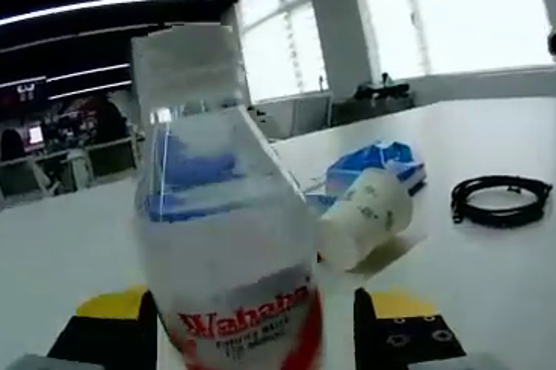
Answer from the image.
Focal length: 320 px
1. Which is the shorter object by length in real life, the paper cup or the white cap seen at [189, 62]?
white cap
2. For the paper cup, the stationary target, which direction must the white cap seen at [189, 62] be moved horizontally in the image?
right
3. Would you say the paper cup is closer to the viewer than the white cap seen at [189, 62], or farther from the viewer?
farther
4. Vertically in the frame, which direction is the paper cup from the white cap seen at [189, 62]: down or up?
down
